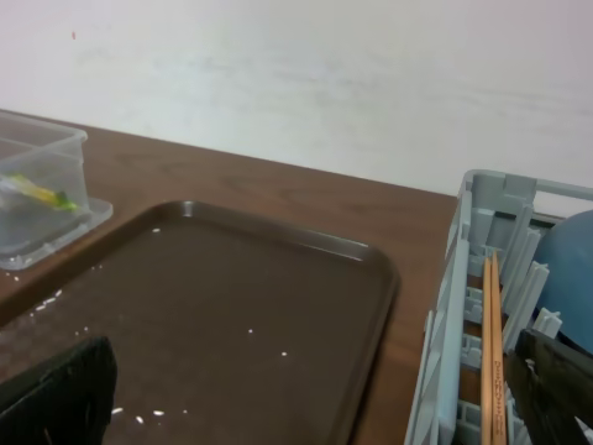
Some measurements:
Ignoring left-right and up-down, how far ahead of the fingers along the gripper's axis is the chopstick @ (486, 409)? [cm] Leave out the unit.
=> 11.5
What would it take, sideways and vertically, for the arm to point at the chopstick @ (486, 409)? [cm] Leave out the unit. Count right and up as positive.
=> (+11.8, -15.0)
